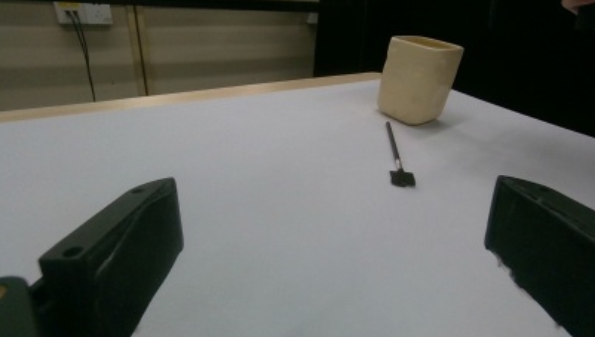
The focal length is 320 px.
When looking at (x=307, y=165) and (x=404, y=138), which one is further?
(x=404, y=138)

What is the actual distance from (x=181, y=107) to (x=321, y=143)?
19.9 cm

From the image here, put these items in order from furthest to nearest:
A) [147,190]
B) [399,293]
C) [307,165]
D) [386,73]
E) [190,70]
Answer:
[190,70], [386,73], [307,165], [399,293], [147,190]

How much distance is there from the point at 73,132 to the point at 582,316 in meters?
0.418

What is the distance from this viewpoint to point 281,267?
0.731ft

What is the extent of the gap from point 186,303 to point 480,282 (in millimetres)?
202

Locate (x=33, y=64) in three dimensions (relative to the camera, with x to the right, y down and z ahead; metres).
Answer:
(-0.932, -0.367, 1.140)

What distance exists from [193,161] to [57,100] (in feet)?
4.061

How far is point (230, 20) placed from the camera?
151.6 centimetres

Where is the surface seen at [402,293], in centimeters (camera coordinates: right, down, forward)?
(7.1, 8.4, 21.5)

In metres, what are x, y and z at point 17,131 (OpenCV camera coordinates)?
(-0.294, -0.039, 0.339)

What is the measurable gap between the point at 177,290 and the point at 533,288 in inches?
7.41

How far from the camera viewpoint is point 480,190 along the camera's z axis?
0.338 m

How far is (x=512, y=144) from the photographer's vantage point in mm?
452

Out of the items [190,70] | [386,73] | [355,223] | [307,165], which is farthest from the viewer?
[190,70]

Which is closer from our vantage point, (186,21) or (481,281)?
(481,281)

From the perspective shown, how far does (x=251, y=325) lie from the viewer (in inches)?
7.28

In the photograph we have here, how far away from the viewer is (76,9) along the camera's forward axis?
113.8 cm

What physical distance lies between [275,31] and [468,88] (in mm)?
1015

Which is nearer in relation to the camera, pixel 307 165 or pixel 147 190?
pixel 147 190

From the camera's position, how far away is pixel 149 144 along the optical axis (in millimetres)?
346

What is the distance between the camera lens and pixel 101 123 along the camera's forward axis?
37.2cm

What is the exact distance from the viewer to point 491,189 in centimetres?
34.3
